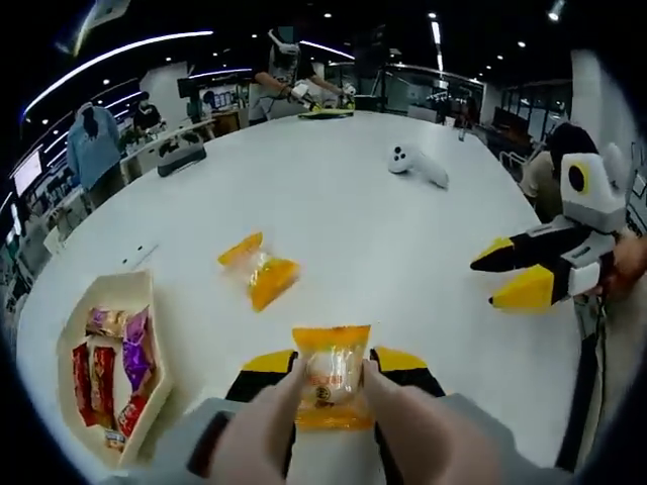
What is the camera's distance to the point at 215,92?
3.544 metres

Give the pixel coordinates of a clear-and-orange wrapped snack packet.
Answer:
(331, 374)

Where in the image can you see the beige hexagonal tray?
(66,332)

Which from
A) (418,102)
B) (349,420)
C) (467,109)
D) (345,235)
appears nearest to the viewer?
(349,420)

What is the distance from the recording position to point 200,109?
2450mm

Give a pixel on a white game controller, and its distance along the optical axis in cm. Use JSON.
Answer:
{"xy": [417, 166], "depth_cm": 34.9}

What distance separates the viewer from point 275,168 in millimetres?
404

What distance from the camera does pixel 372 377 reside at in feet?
0.257

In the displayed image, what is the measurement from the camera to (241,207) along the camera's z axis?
0.289m

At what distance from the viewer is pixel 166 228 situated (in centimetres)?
26.0

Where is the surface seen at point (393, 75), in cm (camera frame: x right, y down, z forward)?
(166.4, -455.1, 401.2)

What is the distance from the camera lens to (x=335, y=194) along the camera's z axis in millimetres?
308

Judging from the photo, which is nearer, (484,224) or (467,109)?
(484,224)

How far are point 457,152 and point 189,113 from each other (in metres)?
3.709

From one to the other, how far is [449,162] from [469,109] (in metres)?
4.085

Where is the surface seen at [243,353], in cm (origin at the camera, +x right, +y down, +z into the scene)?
(-6.5, 7.7, 13.7)

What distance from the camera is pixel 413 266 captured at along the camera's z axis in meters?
0.199

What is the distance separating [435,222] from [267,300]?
0.223m

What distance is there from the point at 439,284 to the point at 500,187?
40.6 cm

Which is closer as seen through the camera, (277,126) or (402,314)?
(402,314)
